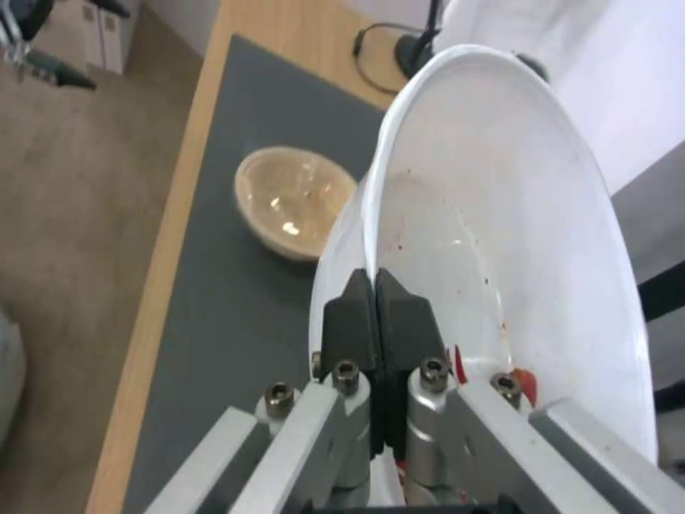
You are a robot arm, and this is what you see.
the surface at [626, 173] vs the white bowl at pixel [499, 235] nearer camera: the white bowl at pixel [499, 235]
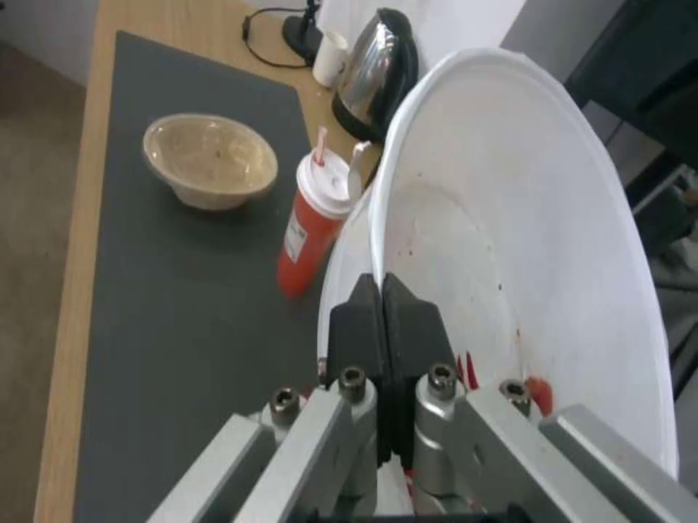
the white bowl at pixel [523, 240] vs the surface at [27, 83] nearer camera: the white bowl at pixel [523, 240]
